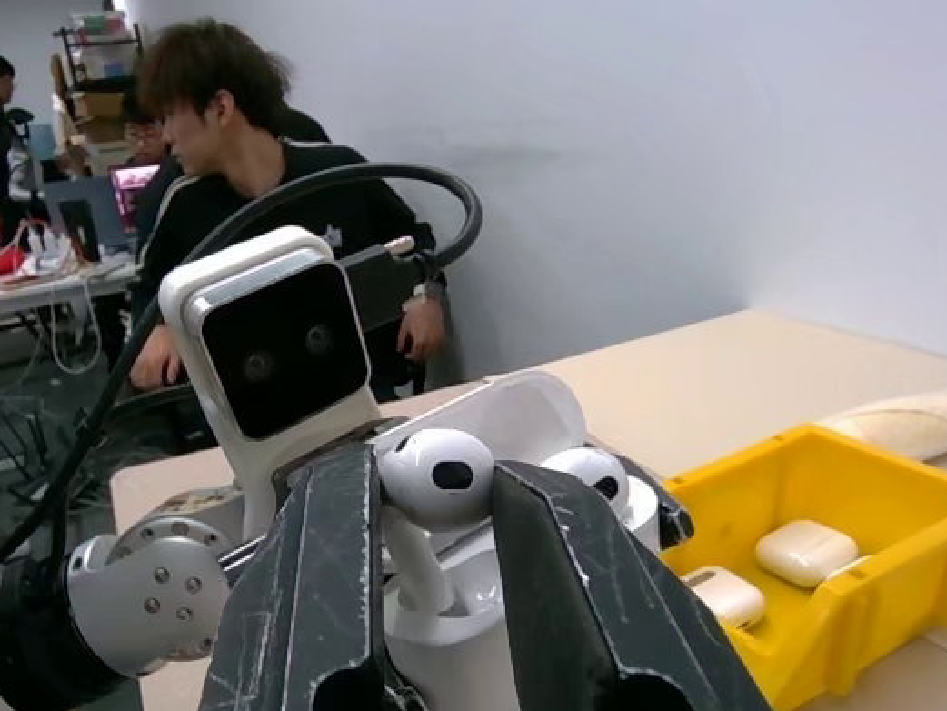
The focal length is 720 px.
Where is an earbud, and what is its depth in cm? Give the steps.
Pixel: (593, 464)
Edges: (561, 451), (630, 492)
Size in the image = √((630 − 561)² + (492 − 451)²) = 80 px
Actual size ≈ 1.5 cm
Distance from the camera = focal length × actual size ÷ size in the image = 720 × 1.5 ÷ 80 = 13.5 cm
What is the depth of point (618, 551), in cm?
7.1
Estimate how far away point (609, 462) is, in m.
0.134
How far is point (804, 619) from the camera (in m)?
0.300
